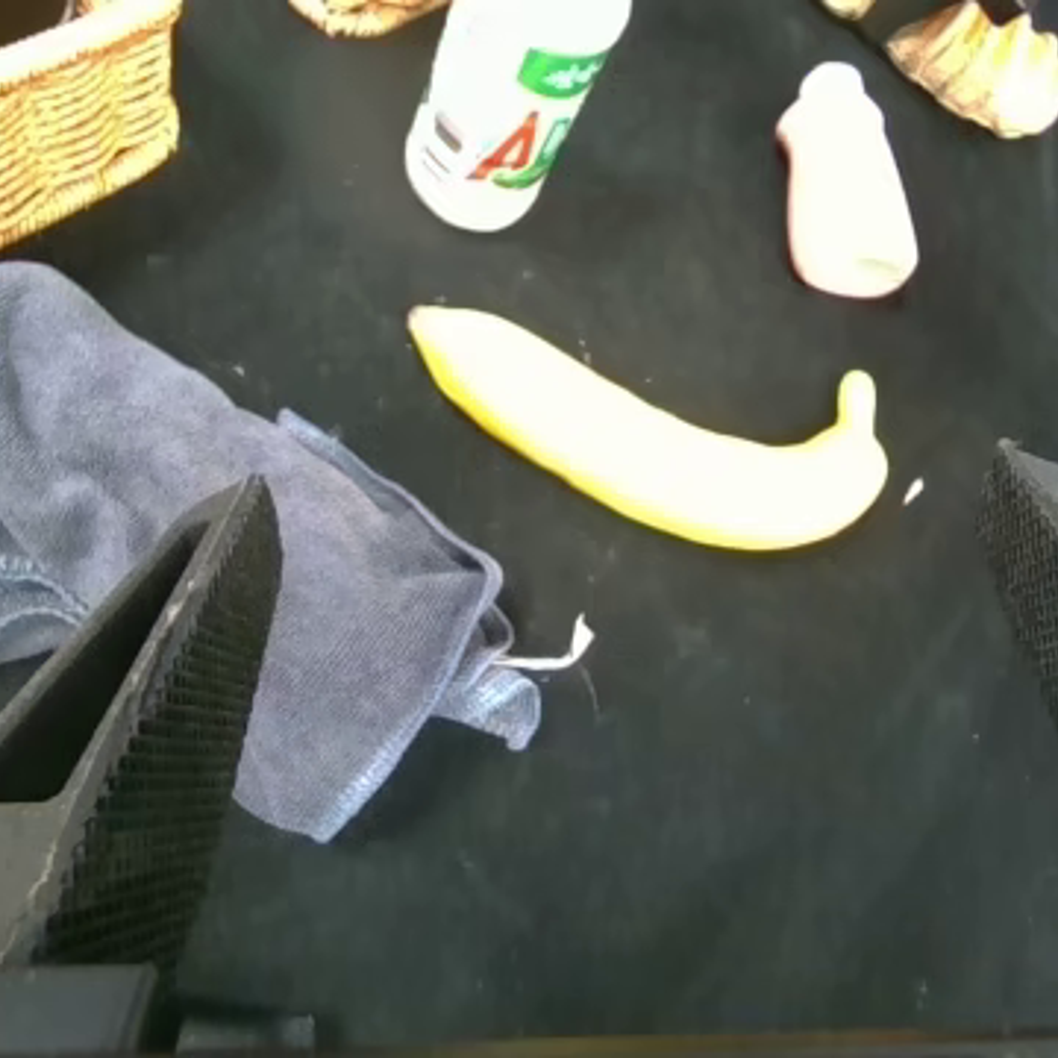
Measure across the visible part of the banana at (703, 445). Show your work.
Real span ≈ 15.7 cm
Edges: (460, 407), (884, 474)
Apparent span = √((884 − 460)² + (474 − 407)²) = 429 px
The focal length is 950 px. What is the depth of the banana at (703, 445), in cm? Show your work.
Distance from the camera = focal length × real span ÷ apparent span = 950 × 15.7 ÷ 429 = 34.8 cm
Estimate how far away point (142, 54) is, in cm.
27.4
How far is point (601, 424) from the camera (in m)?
0.31
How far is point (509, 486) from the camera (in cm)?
32.2
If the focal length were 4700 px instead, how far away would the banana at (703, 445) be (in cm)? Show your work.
Distance from the camera = focal length × real span ÷ apparent span = 4700 × 15.7 ÷ 429 = 172.0 cm
